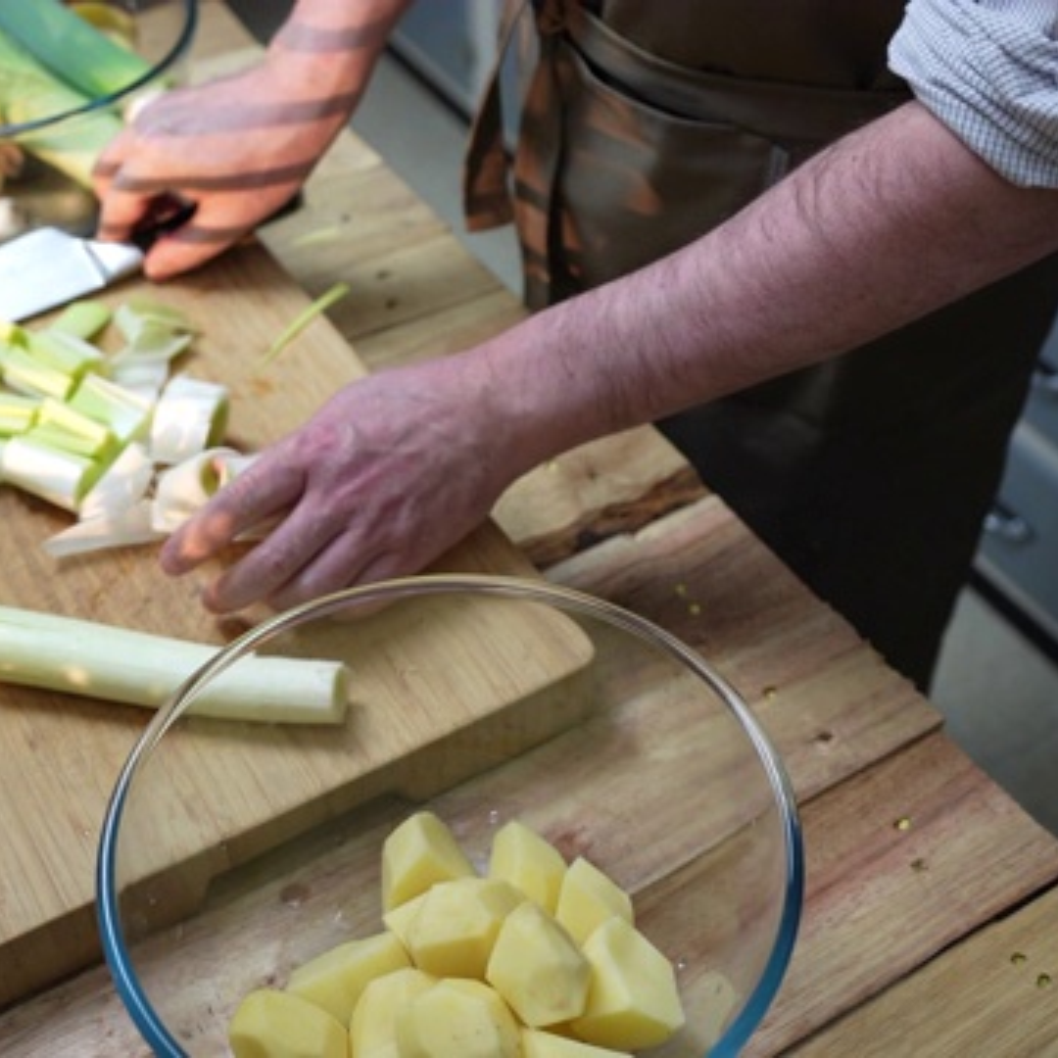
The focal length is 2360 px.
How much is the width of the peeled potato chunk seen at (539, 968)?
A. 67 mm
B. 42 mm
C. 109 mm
B
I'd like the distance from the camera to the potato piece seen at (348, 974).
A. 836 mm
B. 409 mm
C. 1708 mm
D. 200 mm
A
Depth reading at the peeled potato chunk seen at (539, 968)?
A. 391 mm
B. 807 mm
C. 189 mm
B
